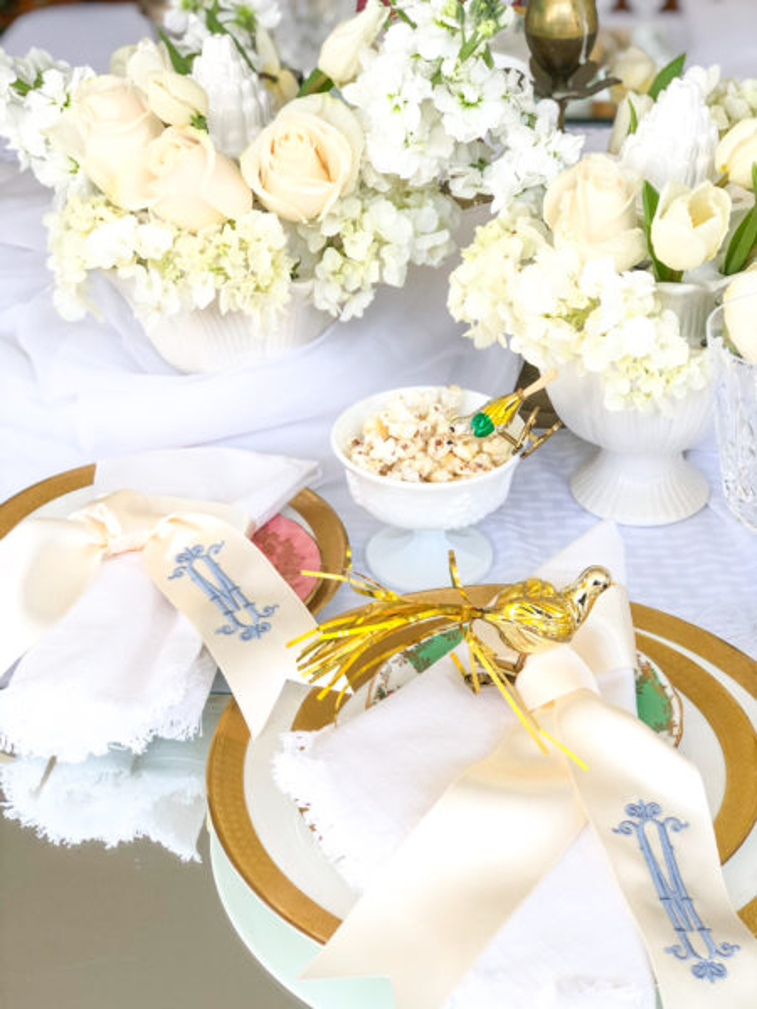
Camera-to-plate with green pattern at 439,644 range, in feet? 3.8 ft
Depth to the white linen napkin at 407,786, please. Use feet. 3.3 ft
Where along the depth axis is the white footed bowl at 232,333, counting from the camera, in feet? 4.7 ft
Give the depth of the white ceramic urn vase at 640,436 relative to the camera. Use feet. 4.3 ft
